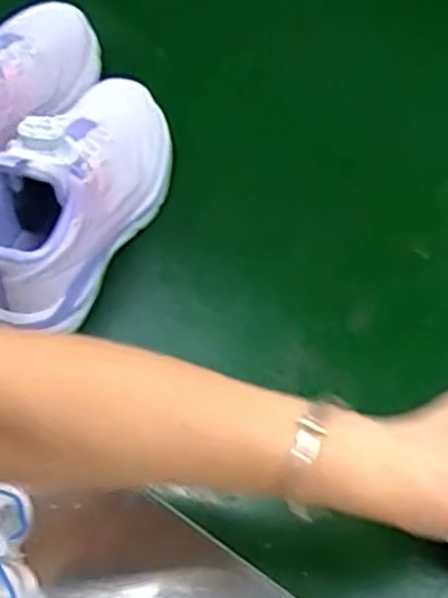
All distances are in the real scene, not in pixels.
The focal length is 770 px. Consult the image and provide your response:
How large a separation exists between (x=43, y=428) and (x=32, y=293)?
0.520 feet

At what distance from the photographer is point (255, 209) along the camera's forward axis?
572 mm

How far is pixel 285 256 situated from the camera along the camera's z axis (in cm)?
56.3

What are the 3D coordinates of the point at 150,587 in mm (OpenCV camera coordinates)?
(-45, 173, 442)

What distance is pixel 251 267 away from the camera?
567mm

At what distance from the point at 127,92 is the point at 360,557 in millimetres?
371

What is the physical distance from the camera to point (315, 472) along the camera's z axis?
0.371m

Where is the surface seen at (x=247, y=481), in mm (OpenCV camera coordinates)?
(12, 90, 372)

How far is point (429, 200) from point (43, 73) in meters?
0.293

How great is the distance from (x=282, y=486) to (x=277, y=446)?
0.070 ft

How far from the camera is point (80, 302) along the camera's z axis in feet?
1.735

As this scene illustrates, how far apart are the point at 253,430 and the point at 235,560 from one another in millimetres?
125

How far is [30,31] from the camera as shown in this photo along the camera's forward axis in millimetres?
597

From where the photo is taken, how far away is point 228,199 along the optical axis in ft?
1.900

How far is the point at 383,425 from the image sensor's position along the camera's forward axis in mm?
389

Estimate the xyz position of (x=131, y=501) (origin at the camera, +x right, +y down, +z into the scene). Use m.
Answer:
(-0.058, 0.126, 0.466)

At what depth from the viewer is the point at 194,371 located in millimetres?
381
